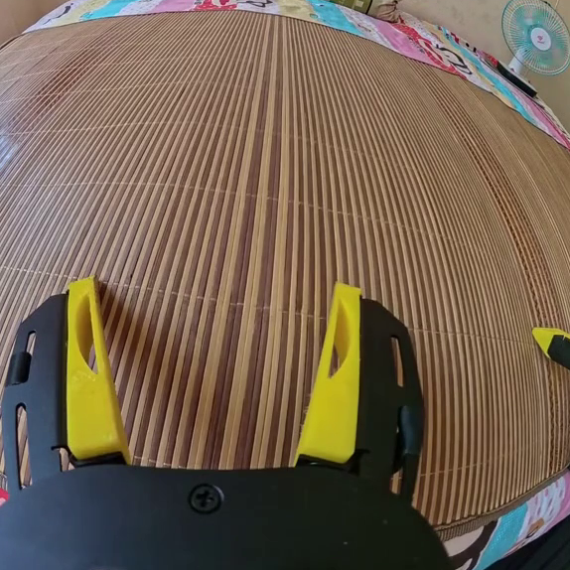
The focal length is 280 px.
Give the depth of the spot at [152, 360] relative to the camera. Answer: 6.8 in
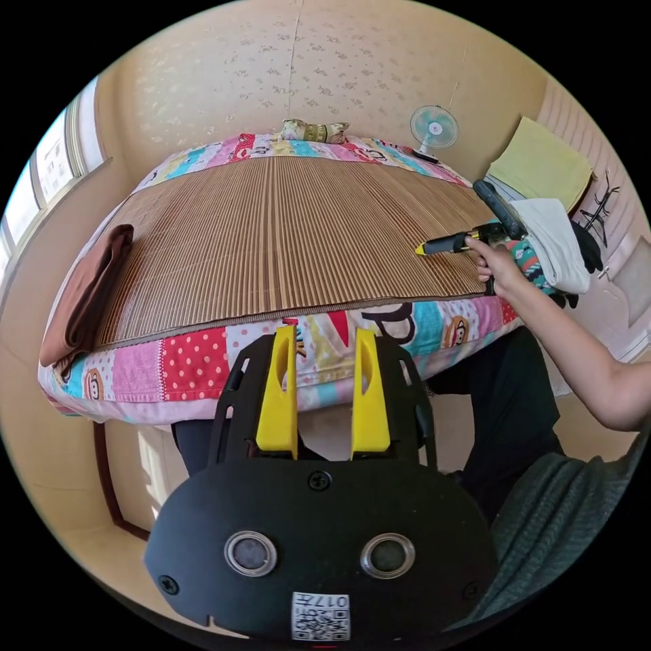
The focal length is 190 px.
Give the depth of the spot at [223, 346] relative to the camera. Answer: 11.2 in
